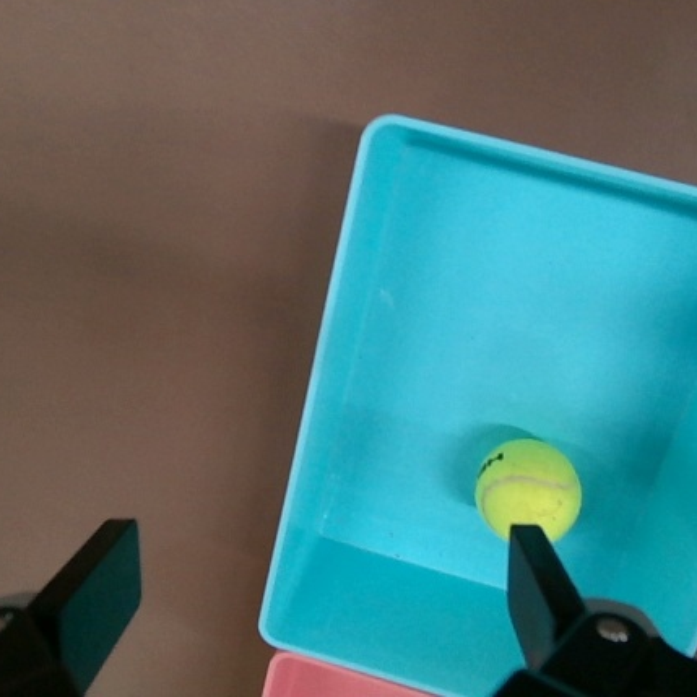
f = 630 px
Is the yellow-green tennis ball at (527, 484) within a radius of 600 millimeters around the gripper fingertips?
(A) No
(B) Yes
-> (B)
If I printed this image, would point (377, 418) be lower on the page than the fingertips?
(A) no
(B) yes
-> (A)
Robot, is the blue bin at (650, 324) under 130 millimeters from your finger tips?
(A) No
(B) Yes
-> (A)
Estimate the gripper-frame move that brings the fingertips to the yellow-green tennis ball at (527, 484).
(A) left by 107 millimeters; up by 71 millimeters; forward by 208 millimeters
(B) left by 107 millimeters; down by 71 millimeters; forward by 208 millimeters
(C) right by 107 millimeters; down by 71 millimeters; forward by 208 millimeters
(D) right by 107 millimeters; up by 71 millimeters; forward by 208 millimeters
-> (C)
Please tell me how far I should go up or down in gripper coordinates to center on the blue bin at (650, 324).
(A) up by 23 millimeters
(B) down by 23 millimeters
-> (A)
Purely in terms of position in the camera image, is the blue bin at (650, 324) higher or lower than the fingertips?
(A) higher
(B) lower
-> (A)
